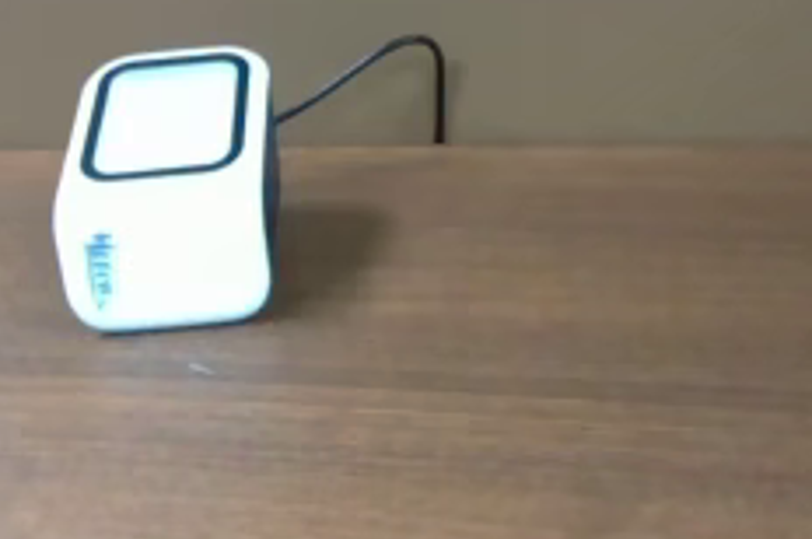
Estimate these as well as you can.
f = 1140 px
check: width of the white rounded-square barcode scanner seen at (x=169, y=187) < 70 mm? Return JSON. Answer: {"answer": false}
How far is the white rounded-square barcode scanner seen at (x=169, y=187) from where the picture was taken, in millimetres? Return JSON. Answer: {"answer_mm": 482}
